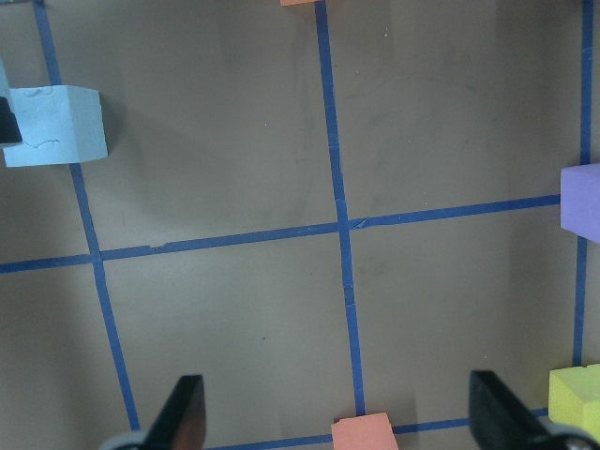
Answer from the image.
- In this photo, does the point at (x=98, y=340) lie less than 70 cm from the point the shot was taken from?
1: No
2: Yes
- 2: Yes
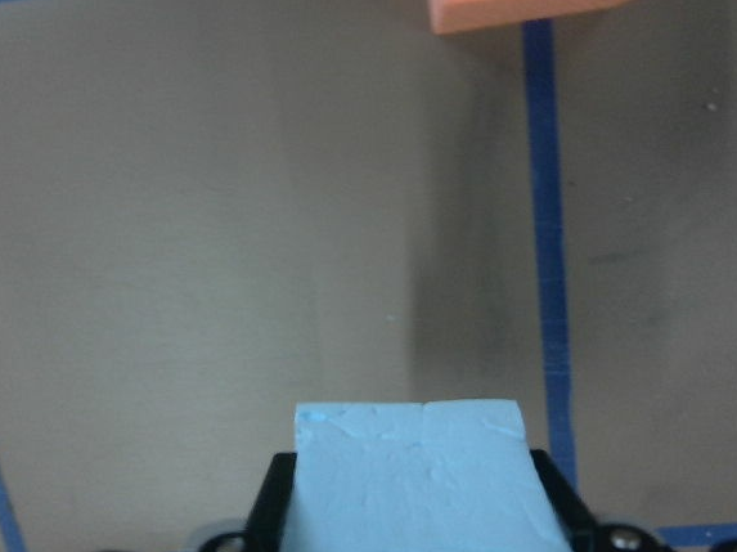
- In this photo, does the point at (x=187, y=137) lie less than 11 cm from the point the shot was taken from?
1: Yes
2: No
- 2: No
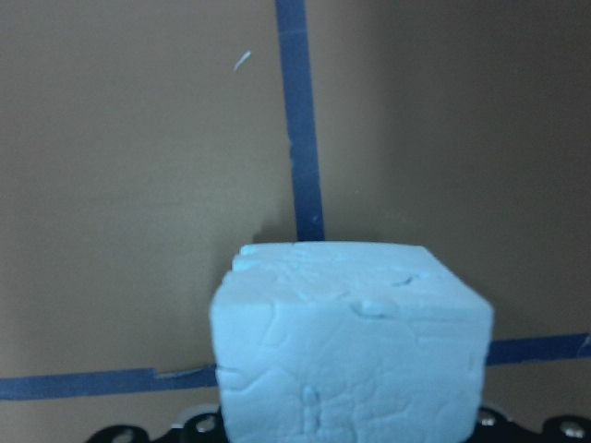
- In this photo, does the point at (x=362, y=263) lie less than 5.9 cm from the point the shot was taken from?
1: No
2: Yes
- 1: No
